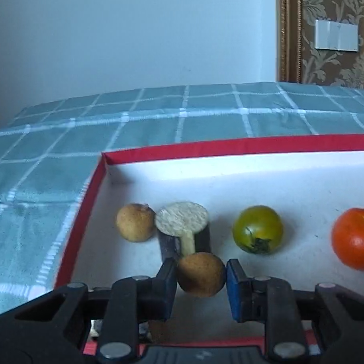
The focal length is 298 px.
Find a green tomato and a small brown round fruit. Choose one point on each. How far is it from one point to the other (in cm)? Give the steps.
Green tomato: pixel (257, 229), depth ≈ 18.4 cm
Small brown round fruit: pixel (200, 273), depth ≈ 13.5 cm
Difference across the image ≈ 3.9 cm
Depth difference = 18.4 - 13.5 = 4.9 cm
Distance = √(difference across the image² + depth difference²) = √(3.9² + 4.9²) = 6.3 cm
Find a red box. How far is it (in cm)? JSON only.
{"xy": [79, 219], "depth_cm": 19.7}
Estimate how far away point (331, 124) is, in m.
0.397
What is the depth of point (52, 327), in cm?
6.4
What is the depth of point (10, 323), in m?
0.062
